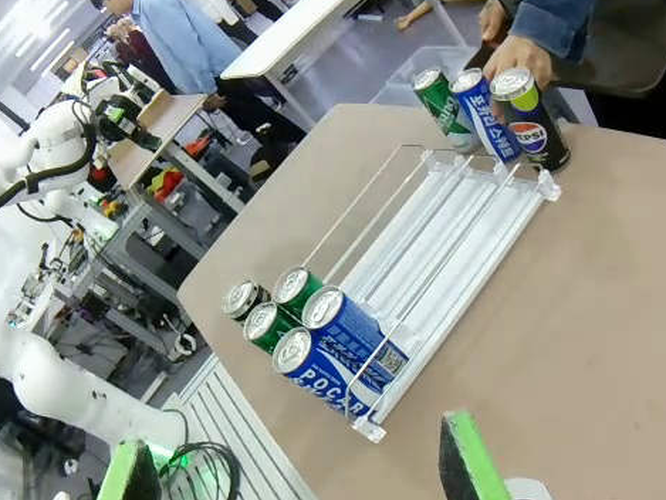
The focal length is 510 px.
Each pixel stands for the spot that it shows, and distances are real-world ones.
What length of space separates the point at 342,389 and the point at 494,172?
36.0cm

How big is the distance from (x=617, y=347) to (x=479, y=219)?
268mm

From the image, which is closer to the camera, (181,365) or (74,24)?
(181,365)

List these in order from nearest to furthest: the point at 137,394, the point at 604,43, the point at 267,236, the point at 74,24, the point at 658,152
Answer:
the point at 658,152 < the point at 604,43 < the point at 267,236 < the point at 137,394 < the point at 74,24

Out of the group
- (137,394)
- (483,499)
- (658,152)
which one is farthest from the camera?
(137,394)

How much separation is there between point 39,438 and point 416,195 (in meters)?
3.421

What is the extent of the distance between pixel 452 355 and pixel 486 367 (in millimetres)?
48

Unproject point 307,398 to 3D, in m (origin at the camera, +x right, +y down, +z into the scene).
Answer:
(-0.034, 0.195, 0.665)

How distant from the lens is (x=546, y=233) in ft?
1.903

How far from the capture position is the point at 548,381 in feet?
1.526

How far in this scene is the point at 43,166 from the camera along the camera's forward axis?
3.066 feet

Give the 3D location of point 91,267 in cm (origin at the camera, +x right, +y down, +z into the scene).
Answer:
(-123.2, 7.2, 245.3)

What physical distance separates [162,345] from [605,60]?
2.638 meters

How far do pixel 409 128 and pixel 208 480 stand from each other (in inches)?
29.89

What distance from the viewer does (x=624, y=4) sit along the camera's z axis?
2.271 ft

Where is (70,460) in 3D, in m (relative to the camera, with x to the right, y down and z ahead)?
(-1.732, 1.345, 2.888)

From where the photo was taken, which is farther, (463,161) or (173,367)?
(173,367)

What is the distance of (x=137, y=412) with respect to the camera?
38.20 inches

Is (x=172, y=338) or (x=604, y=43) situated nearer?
(x=604, y=43)

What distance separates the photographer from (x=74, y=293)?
8.198 feet

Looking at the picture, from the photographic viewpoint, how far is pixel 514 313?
0.540m

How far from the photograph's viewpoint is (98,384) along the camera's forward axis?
91.8cm

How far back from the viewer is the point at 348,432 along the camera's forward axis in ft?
1.918
